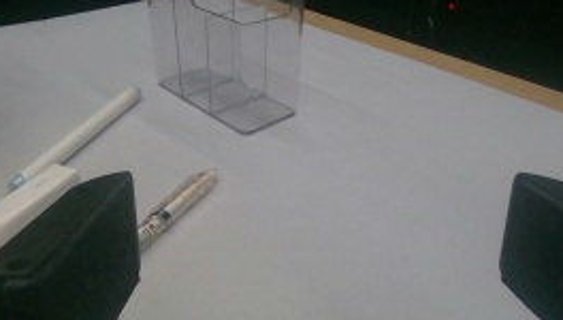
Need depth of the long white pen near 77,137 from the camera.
323 millimetres.
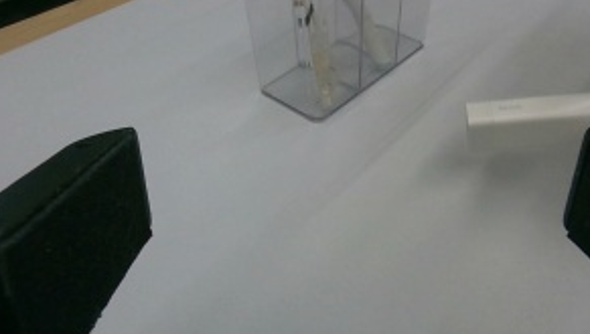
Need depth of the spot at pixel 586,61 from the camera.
308 millimetres.
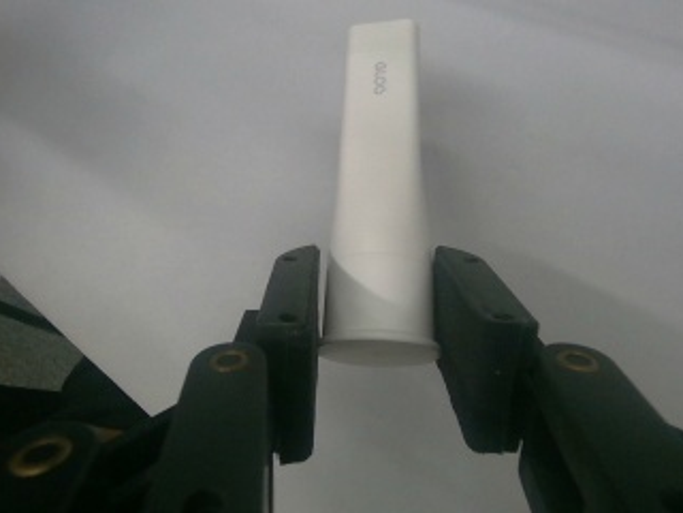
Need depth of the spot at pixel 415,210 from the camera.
86 millimetres.
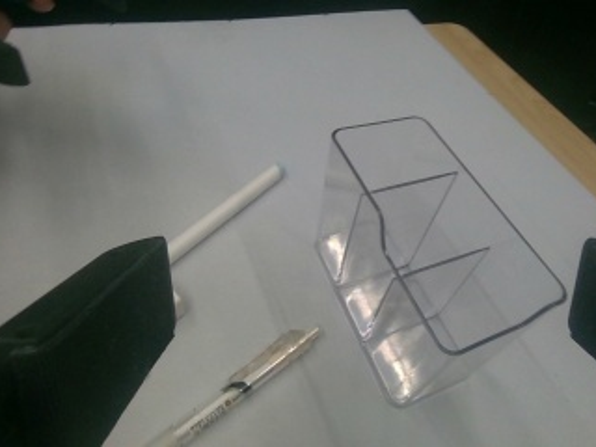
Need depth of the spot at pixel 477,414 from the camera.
230 millimetres.
